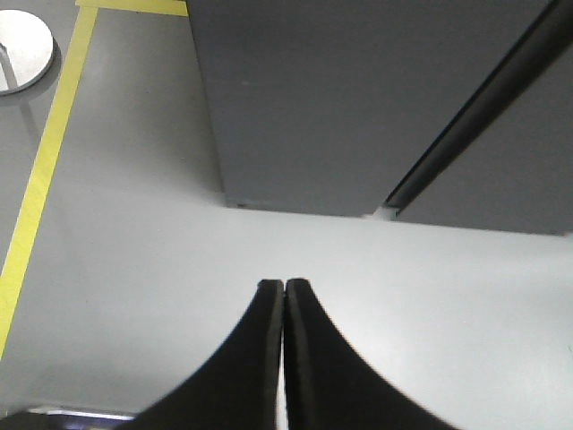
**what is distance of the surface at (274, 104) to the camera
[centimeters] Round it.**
67

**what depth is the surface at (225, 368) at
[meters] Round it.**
0.08

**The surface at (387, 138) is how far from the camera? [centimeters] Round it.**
74

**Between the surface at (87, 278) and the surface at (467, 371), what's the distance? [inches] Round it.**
36

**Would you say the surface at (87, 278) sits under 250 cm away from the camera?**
yes

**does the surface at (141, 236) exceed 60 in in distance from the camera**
no

